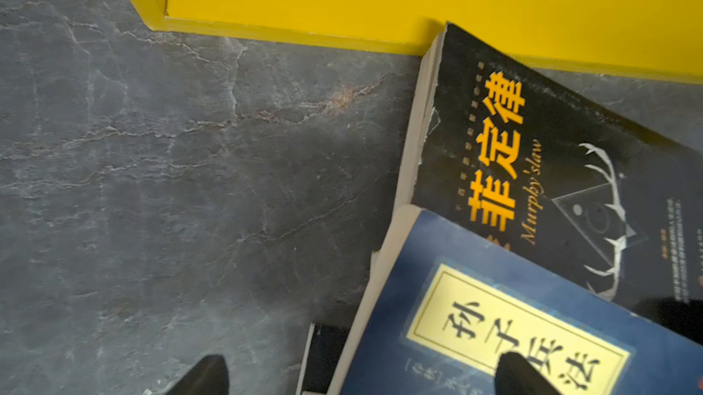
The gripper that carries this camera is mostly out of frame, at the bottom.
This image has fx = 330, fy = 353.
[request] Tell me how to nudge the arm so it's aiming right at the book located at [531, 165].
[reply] right 10.0 cm, up 1.4 cm
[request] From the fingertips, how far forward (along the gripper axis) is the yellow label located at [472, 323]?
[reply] 2.9 cm
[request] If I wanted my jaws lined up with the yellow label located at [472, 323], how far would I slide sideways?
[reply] right 4.5 cm
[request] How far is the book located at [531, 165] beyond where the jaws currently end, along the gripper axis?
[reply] 10.9 cm
